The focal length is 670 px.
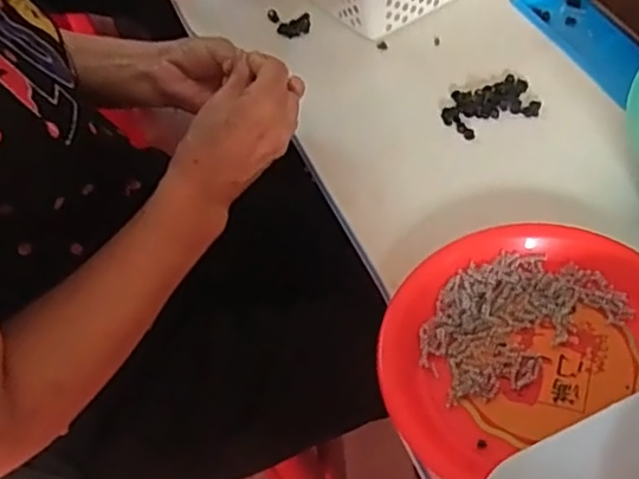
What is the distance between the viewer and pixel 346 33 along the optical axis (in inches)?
29.15

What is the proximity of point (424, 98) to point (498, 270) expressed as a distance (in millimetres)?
223

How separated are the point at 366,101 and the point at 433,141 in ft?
0.28

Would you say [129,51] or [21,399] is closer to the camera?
[21,399]

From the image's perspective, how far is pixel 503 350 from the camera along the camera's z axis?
0.48m

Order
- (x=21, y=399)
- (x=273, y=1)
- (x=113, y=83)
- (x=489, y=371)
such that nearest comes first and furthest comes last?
1. (x=21, y=399)
2. (x=489, y=371)
3. (x=113, y=83)
4. (x=273, y=1)

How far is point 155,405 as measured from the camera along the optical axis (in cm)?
57.6

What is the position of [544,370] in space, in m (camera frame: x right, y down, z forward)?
(0.163, 0.095, 0.463)

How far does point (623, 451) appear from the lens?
0.35 metres

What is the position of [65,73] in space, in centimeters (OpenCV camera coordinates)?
(-16.9, -11.1, 50.2)

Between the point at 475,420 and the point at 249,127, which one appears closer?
the point at 475,420

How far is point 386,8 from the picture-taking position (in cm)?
70.3

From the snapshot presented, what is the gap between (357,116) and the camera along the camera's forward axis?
0.67m

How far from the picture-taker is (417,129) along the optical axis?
64.6 cm

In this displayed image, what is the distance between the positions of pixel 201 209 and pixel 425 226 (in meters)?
0.19

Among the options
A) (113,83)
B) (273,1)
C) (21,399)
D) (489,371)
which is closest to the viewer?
(21,399)

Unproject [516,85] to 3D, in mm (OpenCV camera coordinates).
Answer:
(194, -149, 652)

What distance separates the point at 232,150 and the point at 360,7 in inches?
11.06

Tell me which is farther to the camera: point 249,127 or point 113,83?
point 113,83

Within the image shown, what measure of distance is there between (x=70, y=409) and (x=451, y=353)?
0.26 metres

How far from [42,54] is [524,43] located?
456 millimetres

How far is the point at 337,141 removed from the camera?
0.65 meters

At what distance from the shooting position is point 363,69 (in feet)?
2.31
